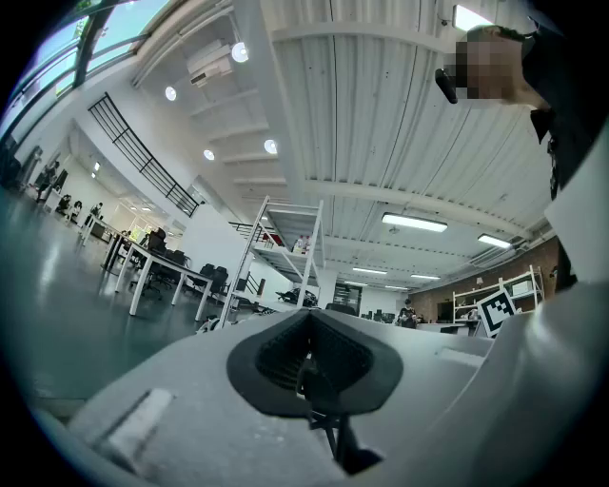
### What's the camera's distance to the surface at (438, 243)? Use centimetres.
The surface at (438, 243) is at a depth of 299.4 cm.

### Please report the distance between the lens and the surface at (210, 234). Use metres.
The distance from the camera to the surface at (210, 234) is 5.361 m.

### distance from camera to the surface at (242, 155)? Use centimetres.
From where the picture was taken, the surface at (242, 155) is about 596.8 cm away.

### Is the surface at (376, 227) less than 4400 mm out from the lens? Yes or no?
Yes.

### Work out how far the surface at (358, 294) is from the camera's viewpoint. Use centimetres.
Measured from the camera, the surface at (358, 294) is 618.4 cm away.

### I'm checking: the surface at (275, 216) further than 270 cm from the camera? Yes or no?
No.

